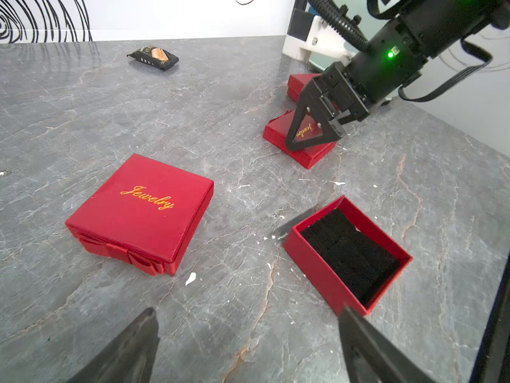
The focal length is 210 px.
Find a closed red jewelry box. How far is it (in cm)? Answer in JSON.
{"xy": [142, 212], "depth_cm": 17.3}
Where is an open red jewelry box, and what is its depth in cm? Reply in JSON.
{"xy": [347, 252], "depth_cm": 21.1}
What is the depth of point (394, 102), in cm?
50.8
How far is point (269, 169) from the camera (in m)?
0.29
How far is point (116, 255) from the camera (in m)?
0.16
